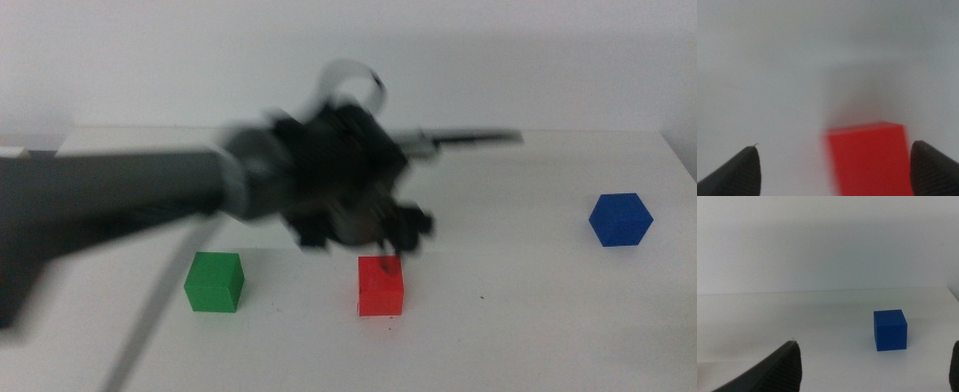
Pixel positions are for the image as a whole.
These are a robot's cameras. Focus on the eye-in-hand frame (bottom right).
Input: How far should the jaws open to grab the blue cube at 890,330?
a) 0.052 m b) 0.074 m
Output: a)
